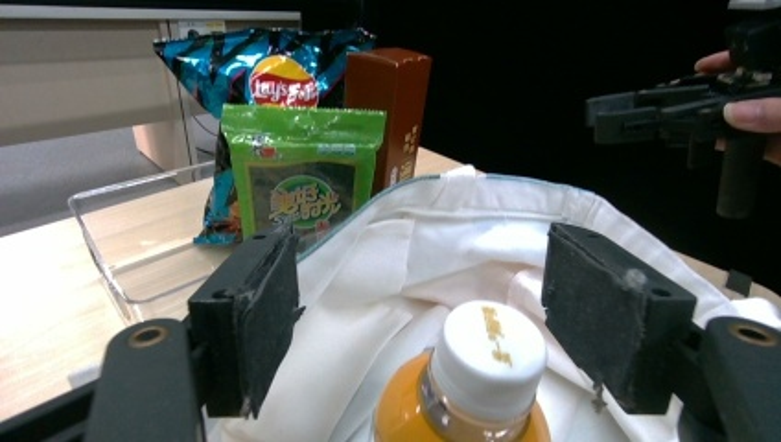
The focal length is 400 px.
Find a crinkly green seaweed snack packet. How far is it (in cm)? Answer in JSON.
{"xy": [303, 148], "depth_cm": 29.1}
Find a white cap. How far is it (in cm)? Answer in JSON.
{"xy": [489, 358], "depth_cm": 10.7}
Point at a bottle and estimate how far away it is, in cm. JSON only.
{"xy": [459, 395], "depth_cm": 11.1}
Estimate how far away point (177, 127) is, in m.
1.526
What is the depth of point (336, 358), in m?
0.281
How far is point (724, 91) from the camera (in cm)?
29.5
